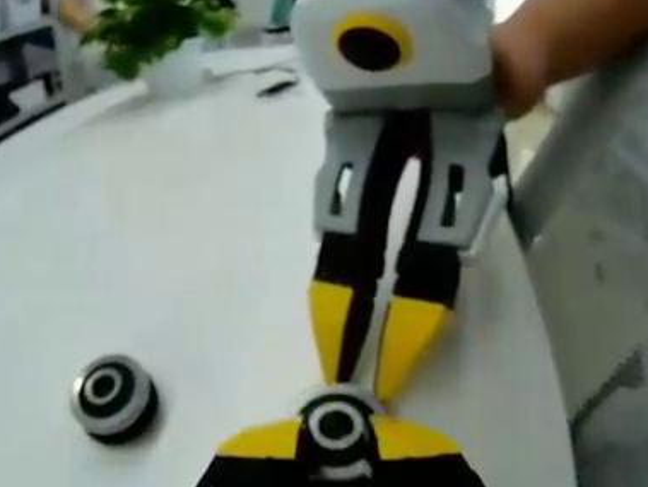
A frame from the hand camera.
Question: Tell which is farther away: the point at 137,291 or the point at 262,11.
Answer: the point at 262,11

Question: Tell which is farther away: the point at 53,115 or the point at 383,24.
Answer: the point at 53,115

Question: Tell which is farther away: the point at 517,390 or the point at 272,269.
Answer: the point at 272,269

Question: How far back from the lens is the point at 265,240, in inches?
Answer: 9.8 inches

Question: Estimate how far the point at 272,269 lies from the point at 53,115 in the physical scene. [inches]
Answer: 44.7 inches

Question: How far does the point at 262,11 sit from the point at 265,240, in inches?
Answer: 191.3 inches

